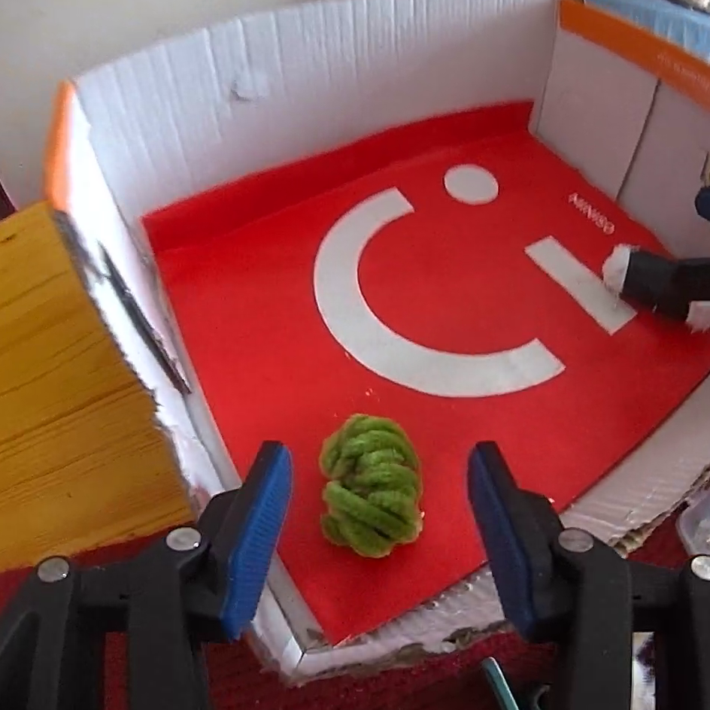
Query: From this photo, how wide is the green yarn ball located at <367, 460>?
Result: About 28 mm.
